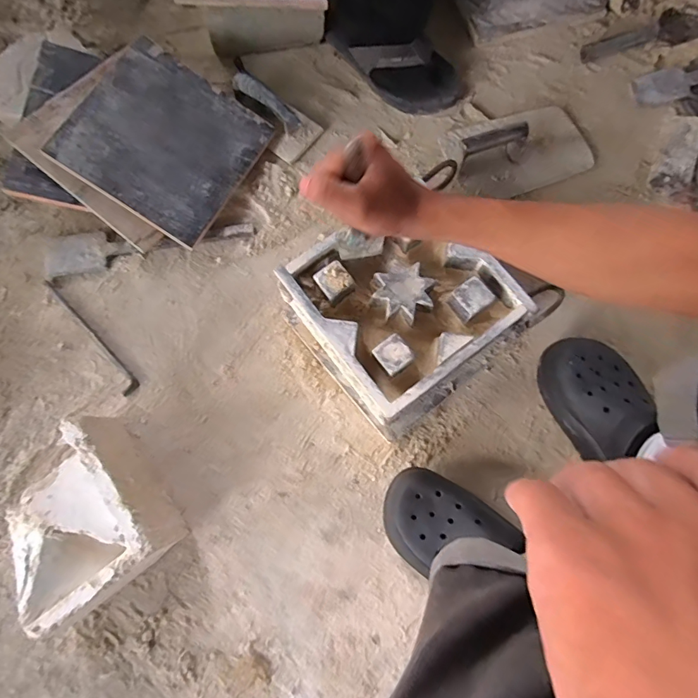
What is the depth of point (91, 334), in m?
0.654
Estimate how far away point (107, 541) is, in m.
0.506
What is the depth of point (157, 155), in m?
0.669
